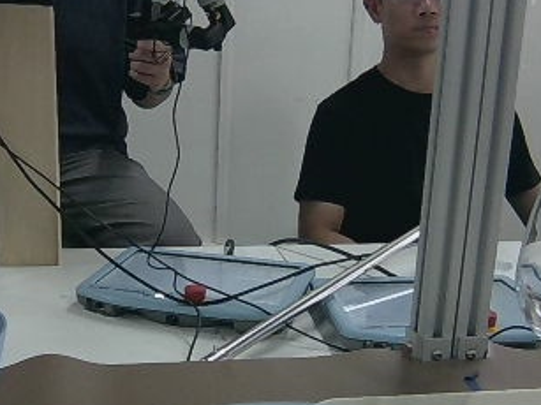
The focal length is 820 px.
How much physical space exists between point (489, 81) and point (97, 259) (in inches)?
30.87

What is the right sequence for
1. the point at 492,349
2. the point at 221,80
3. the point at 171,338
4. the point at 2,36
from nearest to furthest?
1. the point at 492,349
2. the point at 171,338
3. the point at 2,36
4. the point at 221,80

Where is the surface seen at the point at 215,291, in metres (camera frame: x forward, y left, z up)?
(1.084, 0.073, -0.119)

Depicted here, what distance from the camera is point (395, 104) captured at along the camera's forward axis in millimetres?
1747

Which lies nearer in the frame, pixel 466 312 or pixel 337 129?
pixel 466 312

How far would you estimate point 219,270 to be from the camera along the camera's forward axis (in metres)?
1.18

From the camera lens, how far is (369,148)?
5.641 ft

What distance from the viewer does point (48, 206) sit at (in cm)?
123.2

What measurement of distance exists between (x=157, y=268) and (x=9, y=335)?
24.8 cm

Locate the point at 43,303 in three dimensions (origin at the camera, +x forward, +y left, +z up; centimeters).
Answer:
(108.8, 30.7, -13.7)

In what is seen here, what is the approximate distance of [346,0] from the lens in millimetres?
2619

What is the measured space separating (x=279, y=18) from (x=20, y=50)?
1.49 meters

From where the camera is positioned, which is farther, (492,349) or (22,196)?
(22,196)

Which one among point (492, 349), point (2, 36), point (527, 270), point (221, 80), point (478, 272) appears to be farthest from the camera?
point (221, 80)

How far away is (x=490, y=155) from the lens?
0.69 m

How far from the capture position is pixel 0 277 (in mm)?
1179

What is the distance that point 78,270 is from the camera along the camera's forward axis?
123.3 centimetres

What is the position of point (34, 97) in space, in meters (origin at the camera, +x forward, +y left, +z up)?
(1.201, 0.349, 0.155)

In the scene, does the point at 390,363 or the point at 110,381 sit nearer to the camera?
the point at 110,381

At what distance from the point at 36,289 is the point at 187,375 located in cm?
53.4

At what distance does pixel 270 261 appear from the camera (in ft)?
3.99

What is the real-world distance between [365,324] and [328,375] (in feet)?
1.11

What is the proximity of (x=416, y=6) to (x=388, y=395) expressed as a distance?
1.18m
